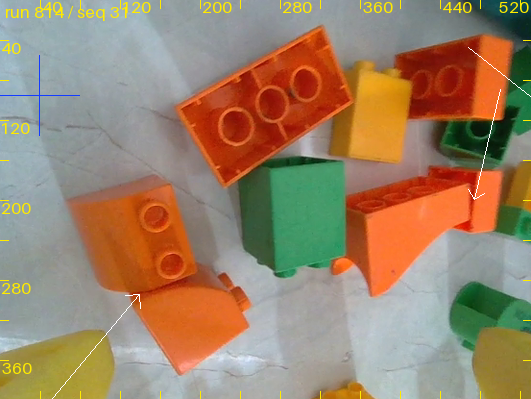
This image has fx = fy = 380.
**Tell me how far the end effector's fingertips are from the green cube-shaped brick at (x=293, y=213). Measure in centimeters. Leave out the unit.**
5.5

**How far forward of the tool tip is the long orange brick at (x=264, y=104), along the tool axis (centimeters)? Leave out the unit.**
7.5

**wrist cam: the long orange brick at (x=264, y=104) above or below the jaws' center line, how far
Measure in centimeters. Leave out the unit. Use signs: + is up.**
+4.5

